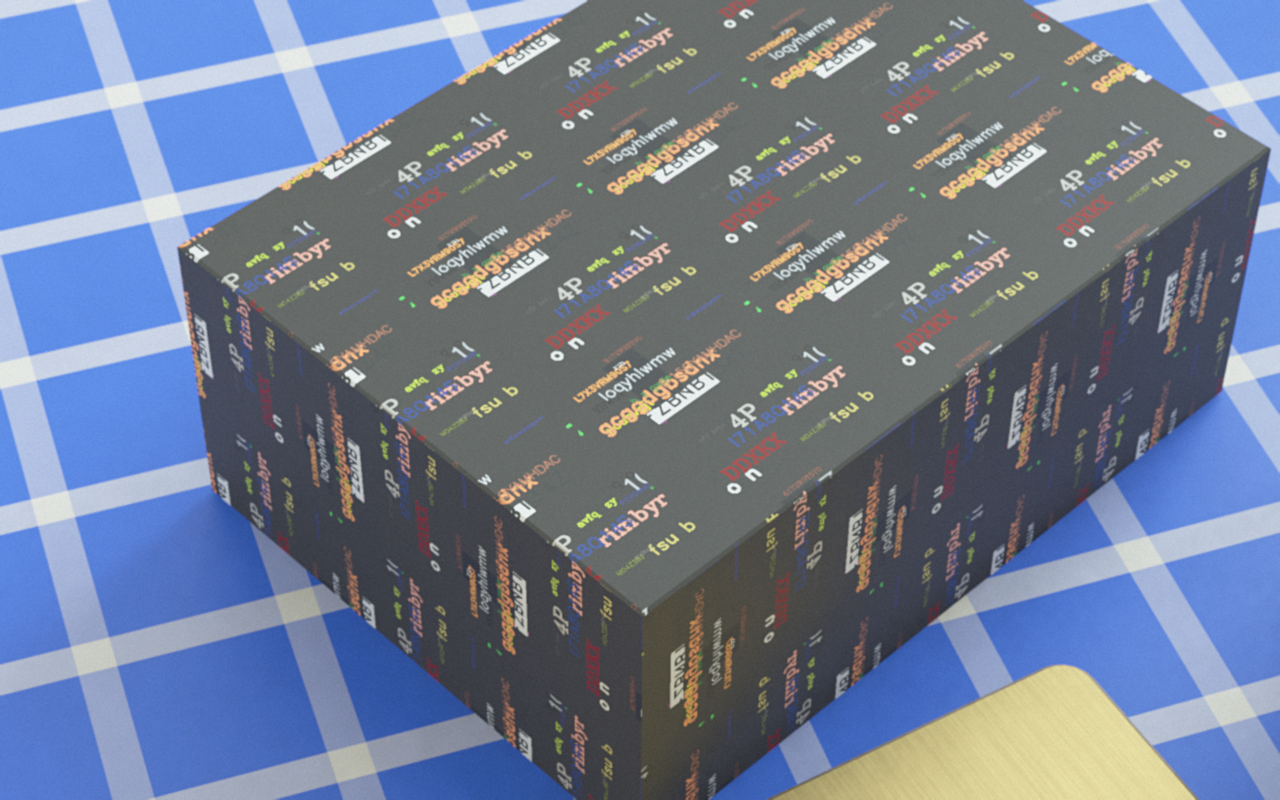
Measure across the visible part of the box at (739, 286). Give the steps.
True size: about 24.7 cm
Opposite edges: (345, 601), (1066, 26)
Apparent size = sqrt((1066 - 345)^2 + (601 - 26)^2) = 922 px
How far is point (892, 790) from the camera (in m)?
0.746
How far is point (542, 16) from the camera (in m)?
0.972
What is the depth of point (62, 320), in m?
0.876
